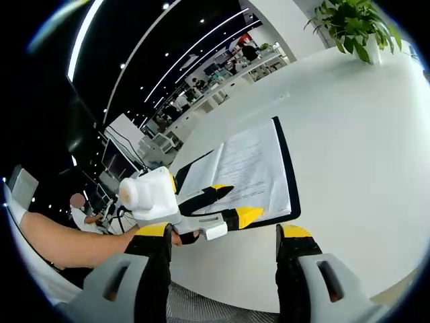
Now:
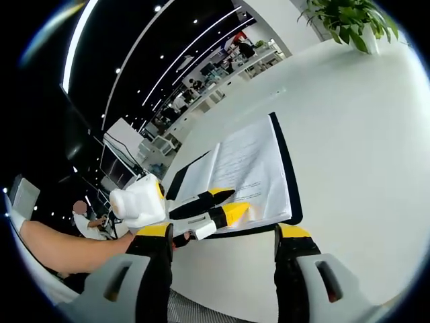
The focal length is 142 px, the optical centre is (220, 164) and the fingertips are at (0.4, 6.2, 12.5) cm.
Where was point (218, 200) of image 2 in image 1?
[221, 194]
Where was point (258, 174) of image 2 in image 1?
[261, 174]
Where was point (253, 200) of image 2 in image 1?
[257, 197]
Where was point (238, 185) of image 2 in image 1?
[241, 182]
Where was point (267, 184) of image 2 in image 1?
[269, 182]
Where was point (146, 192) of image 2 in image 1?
[160, 183]
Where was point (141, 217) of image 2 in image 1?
[154, 208]
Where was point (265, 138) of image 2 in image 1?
[268, 140]
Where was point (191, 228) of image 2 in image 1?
[202, 227]
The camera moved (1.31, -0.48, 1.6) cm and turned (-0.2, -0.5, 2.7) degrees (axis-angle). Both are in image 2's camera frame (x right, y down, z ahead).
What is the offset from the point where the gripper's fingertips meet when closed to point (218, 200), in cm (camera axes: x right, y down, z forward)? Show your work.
In image 1: (221, 194)
Lens distortion: small
With the camera's turn undone = (221, 194) rotated by (0.2, 0.5, -2.7) degrees = (224, 193)
Parallax in y = 193 − 200 = -7 px, too small to triangulate
Estimated depth ≈ 25.4 cm
Right of the camera = (x − centre x) × depth ÷ focal length = (218 − 220) × 25.4 ÷ 142 = -0.4 cm
Down from the camera = (y − centre y) × depth ÷ focal length = (200 − 164) × 25.4 ÷ 142 = 6.4 cm
Offset = (right, down, depth) − fingertips = (-0.4, 6.4, 25.4) − (0.4, 6.2, 12.5) = (-0.8, 0.2, 12.9) cm
Between the fingers? no
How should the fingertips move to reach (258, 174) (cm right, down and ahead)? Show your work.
In image 1: (261, 174)
Lens distortion: small
With the camera's turn undone = (261, 174) rotated by (0.2, 0.5, -2.7) degrees = (263, 172)
Parallax in x = 263 − 258 = 5 px, too small to triangulate
Estimated depth ≈ 25.1 cm
Right of the camera = (x − centre x) × depth ÷ focal length = (258 − 220) × 25.1 ÷ 142 = 6.7 cm
Down from the camera = (y − centre y) × depth ÷ focal length = (174 − 164) × 25.1 ÷ 142 = 1.8 cm
Offset = (right, down, depth) − fingertips = (6.7, 1.8, 25.1) − (0.4, 6.2, 12.5) = (6.3, -4.4, 12.6) cm
Between the fingers? no
